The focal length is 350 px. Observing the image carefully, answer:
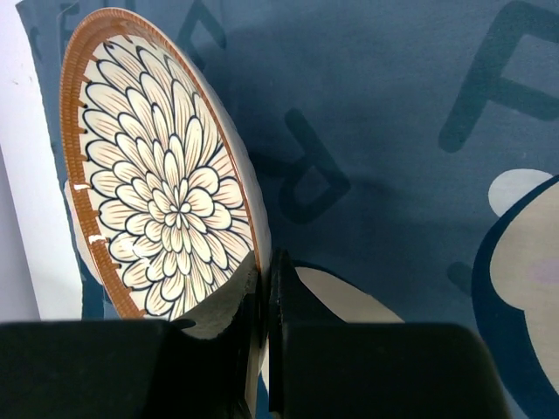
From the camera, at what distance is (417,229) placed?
0.162 metres

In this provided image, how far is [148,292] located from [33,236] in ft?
1.461

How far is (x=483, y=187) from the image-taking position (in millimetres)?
142

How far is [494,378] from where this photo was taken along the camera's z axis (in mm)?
32

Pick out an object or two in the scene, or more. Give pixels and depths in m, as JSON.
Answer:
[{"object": "plate", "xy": [158, 175], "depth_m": 0.214}]

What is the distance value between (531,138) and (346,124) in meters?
0.078

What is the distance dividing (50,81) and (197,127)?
0.344 m

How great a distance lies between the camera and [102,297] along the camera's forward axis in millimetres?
433

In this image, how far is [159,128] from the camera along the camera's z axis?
0.197m

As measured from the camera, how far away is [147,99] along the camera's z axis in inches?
7.57

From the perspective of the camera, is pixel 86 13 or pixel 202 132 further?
pixel 86 13

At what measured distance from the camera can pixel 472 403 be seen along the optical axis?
2.9 cm

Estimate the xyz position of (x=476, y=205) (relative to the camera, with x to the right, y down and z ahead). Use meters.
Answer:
(0.082, -0.003, 0.145)

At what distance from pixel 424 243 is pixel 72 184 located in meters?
0.235

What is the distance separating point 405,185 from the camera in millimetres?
162

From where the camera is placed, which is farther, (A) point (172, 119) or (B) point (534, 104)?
(A) point (172, 119)

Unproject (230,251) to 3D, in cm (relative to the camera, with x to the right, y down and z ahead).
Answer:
(-2.7, 2.1, 18.3)

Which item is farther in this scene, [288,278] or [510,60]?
[510,60]
